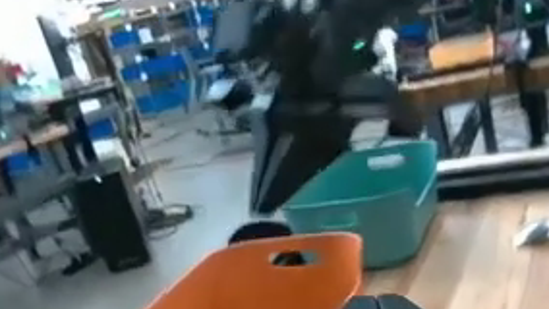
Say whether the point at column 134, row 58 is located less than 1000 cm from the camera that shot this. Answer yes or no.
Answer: Yes
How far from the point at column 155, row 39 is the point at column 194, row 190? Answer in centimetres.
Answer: roughly 143.7 cm
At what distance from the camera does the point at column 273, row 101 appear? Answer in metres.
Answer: 0.439 m.
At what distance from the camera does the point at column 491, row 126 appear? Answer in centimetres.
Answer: Depth: 271.0 cm.
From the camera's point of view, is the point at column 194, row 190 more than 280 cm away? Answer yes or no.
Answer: Yes
